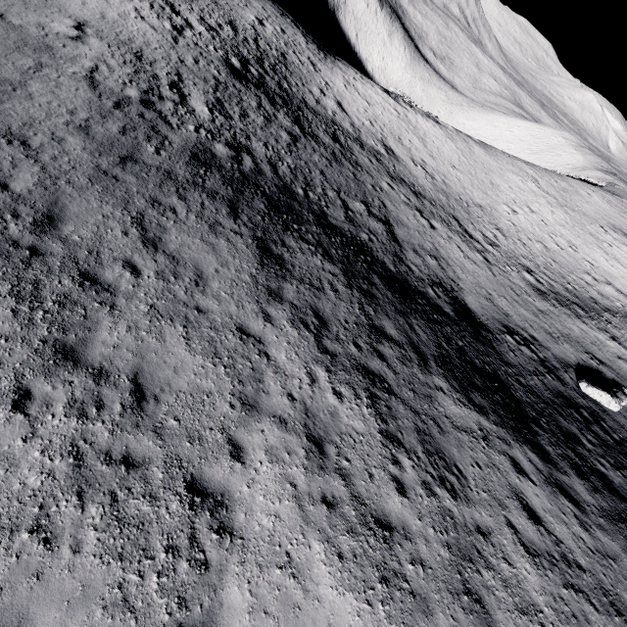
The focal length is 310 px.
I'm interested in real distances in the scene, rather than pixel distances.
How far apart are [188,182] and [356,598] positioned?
13576 millimetres

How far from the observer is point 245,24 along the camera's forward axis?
2762cm

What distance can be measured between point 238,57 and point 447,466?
28936 mm

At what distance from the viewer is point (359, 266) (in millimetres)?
14258

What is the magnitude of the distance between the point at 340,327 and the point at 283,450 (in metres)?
4.79

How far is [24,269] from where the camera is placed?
7.38 m

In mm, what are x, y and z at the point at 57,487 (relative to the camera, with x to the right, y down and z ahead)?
(-4367, 2964, 5344)

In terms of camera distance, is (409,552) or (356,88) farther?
(356,88)

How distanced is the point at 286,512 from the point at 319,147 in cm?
2194

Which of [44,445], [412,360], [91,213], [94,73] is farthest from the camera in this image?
[94,73]

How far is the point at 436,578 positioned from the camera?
666 cm

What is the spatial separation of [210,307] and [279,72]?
26.0 m

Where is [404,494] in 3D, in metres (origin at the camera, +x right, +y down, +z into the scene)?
(2.22, 4.43, 7.69)

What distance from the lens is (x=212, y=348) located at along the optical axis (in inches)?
325

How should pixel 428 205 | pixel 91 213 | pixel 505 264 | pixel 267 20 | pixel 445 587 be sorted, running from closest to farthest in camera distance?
pixel 445 587
pixel 91 213
pixel 505 264
pixel 428 205
pixel 267 20

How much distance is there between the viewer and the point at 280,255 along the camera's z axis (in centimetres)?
1220

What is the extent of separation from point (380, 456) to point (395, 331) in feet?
16.8

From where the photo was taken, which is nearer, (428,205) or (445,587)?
(445,587)

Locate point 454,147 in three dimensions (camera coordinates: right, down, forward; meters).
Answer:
(16.16, -19.09, 36.03)

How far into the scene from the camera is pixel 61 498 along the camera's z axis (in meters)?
5.28

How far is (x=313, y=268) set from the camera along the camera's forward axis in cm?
1252

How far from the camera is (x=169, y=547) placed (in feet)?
17.9

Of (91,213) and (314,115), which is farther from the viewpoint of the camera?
(314,115)
